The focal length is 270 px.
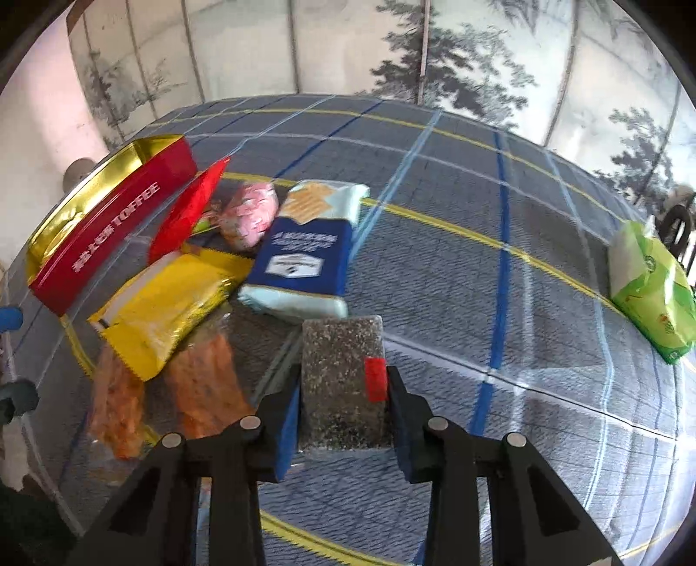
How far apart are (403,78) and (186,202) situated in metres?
0.88

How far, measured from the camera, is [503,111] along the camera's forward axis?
61.0 cm

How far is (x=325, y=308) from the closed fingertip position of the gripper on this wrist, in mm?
35

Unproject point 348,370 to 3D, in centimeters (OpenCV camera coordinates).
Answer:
(0.2, 2.7, 10.3)

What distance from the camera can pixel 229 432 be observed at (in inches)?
2.76

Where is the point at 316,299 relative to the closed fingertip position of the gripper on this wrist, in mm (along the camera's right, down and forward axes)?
(-15, -37, 8)

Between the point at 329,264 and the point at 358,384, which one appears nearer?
the point at 358,384

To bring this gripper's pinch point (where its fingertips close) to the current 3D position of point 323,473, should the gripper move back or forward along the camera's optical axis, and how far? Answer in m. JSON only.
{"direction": "back", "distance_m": 0.026}

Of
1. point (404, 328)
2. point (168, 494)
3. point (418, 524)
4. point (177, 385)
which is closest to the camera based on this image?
point (168, 494)

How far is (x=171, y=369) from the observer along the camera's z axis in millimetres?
112

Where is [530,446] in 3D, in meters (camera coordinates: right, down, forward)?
(0.057, 0.044, 0.058)

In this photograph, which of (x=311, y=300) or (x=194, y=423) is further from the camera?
(x=311, y=300)

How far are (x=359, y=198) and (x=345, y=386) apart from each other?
141 millimetres

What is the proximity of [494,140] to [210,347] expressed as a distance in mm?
440

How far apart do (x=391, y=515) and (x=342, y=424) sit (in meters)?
0.06

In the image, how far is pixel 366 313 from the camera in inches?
5.77

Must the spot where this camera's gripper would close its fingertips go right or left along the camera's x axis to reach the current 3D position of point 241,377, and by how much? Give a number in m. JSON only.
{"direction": "left", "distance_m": 0.054}

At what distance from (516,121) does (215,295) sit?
1033mm

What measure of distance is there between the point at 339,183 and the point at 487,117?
867mm

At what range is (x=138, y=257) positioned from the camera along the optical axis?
0.18 m

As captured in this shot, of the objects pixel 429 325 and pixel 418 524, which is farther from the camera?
pixel 429 325

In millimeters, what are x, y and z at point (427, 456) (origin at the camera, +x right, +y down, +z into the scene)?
(25, 45, 65)

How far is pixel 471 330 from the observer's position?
140 mm

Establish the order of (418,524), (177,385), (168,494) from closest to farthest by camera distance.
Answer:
(168,494)
(418,524)
(177,385)

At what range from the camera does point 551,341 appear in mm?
132

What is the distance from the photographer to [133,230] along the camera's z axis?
0.671ft

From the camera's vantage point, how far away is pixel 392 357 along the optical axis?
0.438 ft
